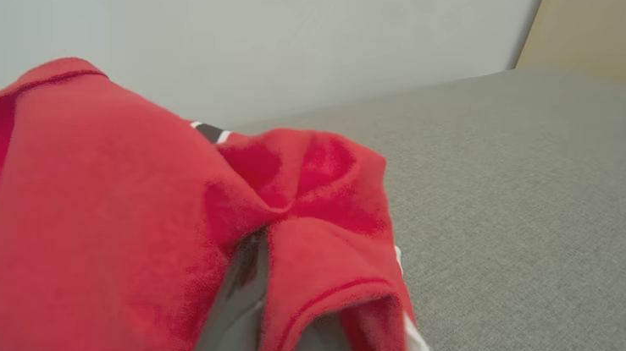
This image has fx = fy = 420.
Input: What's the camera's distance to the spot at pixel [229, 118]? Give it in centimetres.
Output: It's roughly 53.2 cm from the lens.
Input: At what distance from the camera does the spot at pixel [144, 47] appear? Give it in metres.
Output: The camera is 0.432 m from the spot at pixel [144, 47].
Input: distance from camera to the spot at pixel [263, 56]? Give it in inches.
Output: That's 20.6 in.
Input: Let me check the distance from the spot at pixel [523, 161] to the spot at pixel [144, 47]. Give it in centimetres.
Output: It comes to 37.5 cm.
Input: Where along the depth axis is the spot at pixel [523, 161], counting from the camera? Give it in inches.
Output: About 14.0 in.
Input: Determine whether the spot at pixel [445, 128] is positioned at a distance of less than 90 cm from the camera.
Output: yes
